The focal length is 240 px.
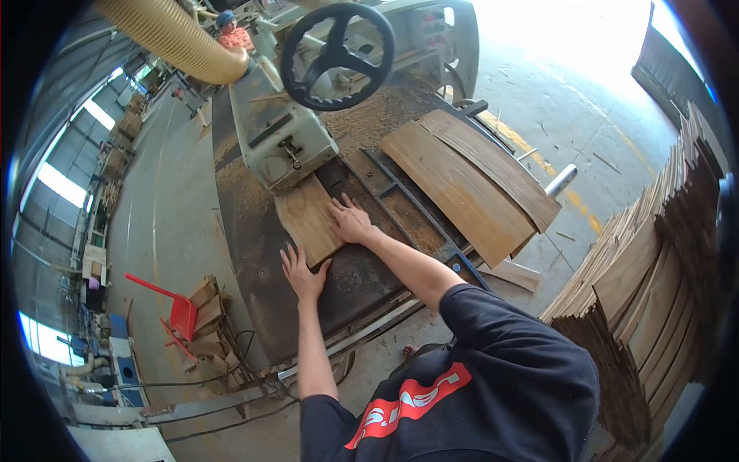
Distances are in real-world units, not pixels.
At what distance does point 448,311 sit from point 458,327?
0.03 metres

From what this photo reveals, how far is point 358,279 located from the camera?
62.0cm

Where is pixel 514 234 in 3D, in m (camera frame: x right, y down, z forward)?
(0.345, 0.001, 0.509)

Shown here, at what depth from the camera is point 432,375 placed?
361 mm

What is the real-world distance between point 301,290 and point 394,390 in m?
0.34

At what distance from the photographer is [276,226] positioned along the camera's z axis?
2.460 ft

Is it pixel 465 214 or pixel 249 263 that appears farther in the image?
pixel 249 263

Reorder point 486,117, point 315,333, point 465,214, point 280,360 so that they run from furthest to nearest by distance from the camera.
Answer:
point 486,117
point 280,360
point 465,214
point 315,333

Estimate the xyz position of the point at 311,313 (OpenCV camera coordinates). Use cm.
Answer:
(-14.6, 18.5, 52.0)

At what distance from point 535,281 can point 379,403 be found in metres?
1.40

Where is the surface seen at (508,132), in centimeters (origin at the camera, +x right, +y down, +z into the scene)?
(110.5, -83.5, 158.9)

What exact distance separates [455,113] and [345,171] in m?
0.45

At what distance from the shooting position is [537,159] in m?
1.47

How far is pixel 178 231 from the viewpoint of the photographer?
2.08 m

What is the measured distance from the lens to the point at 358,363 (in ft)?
4.33

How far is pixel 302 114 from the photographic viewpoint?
56.6cm

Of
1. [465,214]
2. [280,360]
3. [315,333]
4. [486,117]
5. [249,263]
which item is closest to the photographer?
[315,333]

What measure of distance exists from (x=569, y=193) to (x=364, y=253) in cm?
166.8

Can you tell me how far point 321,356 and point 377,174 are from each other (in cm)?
51.9

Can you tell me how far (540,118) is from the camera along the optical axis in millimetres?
1562

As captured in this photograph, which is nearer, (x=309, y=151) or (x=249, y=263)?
(x=309, y=151)

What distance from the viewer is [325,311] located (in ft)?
2.03

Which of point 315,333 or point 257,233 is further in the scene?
point 257,233
